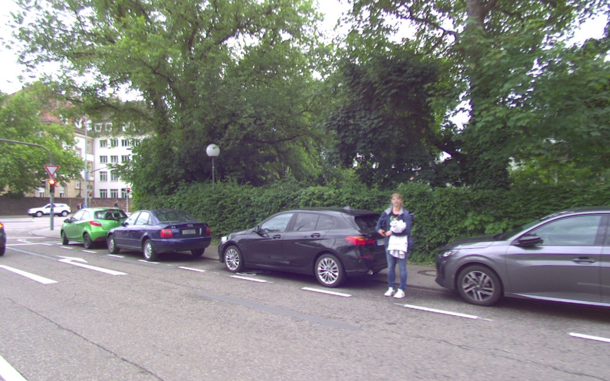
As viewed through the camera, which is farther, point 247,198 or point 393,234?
point 247,198

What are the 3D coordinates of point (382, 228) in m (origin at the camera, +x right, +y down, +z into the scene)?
(1.28, 0.62, 6.49)

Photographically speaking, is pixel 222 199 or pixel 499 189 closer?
pixel 499 189

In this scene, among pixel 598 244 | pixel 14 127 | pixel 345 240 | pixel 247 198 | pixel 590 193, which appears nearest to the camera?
pixel 598 244

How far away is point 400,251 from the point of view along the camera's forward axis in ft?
20.3

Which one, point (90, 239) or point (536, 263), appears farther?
point (90, 239)

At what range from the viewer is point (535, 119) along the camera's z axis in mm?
6864

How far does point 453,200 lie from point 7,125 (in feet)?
192

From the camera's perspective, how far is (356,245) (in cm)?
679

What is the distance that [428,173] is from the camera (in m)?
10.6

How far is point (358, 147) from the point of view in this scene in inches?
444

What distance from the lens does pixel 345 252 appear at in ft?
22.6

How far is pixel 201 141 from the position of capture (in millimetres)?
19290

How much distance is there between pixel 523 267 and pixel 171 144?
17.2 metres

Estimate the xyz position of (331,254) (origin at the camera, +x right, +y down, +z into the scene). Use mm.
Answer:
(479, 1151, 7127)

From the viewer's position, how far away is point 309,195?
11652 millimetres

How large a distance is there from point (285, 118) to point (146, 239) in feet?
21.7

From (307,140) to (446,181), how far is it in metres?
11.5

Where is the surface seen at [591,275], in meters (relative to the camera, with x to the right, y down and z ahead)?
(3.61, 1.04, 4.98)

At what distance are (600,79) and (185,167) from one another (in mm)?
14935

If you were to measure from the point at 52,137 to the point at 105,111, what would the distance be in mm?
40198

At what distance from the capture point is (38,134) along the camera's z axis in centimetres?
5206

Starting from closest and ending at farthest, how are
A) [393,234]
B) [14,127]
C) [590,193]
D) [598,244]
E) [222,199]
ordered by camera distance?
[598,244], [393,234], [590,193], [222,199], [14,127]
